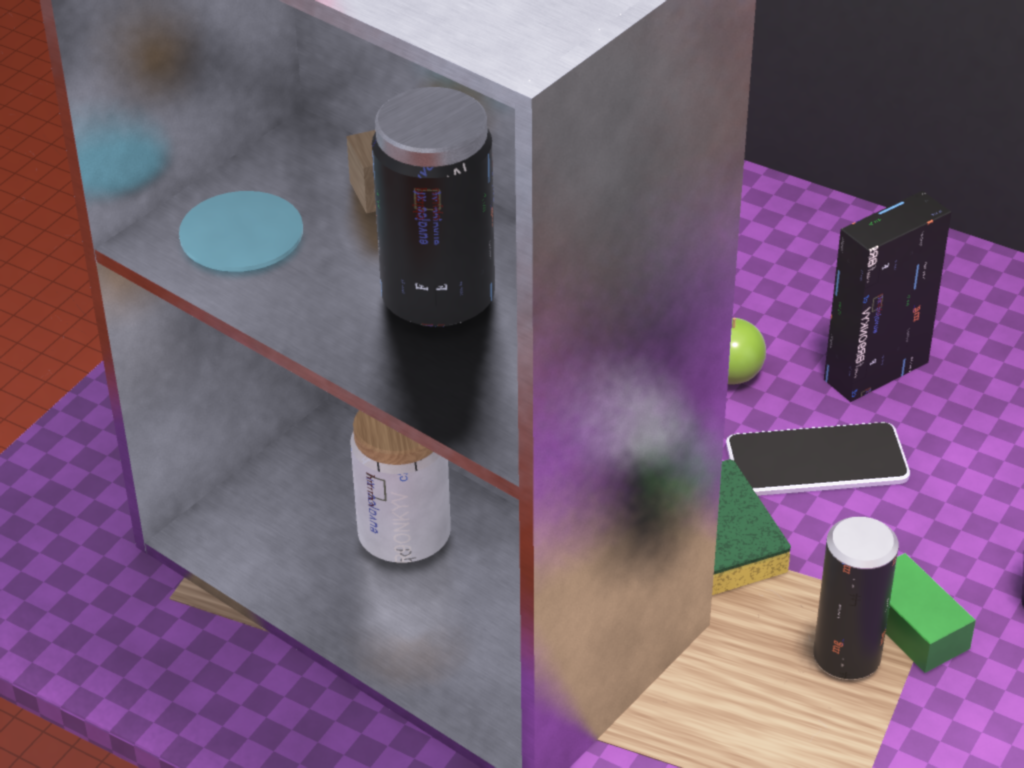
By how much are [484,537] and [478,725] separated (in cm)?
19.7

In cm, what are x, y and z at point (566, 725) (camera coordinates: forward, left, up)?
(164.4, -4.0, -25.0)

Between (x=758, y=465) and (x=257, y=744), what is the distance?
1.628ft

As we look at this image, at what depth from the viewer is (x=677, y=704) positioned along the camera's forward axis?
172.7 cm

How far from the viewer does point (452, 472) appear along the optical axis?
6.237 ft

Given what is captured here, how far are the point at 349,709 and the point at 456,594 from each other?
0.134 meters

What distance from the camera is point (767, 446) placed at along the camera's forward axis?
1928 millimetres

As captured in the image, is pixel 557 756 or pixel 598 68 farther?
pixel 557 756

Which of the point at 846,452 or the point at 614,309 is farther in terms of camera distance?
the point at 846,452

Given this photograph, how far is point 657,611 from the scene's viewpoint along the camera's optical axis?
1.690m

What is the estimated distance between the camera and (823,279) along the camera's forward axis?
2.107 metres

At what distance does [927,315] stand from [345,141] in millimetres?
563

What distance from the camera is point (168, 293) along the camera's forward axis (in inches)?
63.10

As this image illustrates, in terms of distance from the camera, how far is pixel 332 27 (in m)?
1.684

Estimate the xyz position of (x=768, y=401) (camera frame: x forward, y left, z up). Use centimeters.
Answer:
(198.3, -22.6, -1.5)

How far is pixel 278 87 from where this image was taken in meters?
1.728

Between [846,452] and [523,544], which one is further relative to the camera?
[846,452]
